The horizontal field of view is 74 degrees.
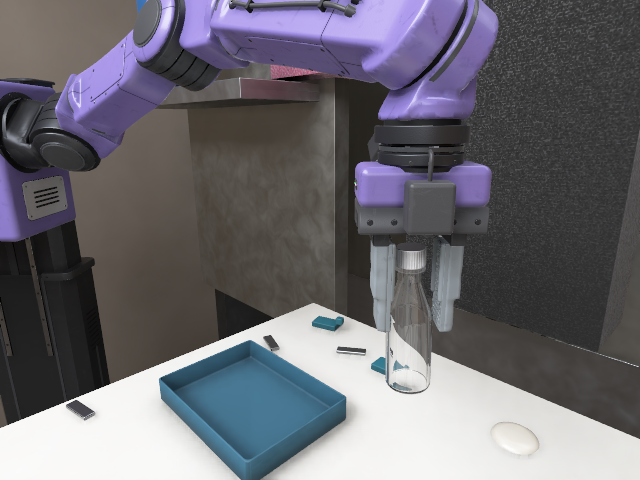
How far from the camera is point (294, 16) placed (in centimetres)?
34.6

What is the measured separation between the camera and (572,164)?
0.785m

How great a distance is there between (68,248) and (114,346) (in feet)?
3.627

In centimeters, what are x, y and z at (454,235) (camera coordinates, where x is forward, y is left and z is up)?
(32.0, -10.2, 0.3)

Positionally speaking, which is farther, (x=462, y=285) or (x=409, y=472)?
(x=462, y=285)

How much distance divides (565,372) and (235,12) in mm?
1221

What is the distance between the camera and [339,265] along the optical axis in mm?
1079

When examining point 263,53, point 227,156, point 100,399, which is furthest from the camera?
point 227,156

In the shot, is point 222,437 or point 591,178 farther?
point 591,178

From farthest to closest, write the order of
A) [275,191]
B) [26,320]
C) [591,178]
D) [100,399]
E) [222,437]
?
1. [275,191]
2. [26,320]
3. [591,178]
4. [100,399]
5. [222,437]

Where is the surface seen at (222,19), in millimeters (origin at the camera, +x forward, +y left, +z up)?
(404, 93, 211)

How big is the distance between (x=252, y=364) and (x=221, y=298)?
981 millimetres

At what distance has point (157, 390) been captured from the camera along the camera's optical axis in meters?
0.628

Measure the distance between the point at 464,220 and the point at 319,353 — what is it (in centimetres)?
47.8

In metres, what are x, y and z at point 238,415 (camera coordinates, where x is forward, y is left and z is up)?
(0.568, 0.110, -0.236)

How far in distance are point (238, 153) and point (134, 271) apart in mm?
898

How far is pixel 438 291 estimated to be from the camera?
337mm

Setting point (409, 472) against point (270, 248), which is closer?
point (409, 472)

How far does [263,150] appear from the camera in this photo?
118.5 cm

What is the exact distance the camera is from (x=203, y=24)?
43.4 centimetres

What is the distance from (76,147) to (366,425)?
579mm

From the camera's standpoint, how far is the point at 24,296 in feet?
2.937

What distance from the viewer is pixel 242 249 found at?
1363mm
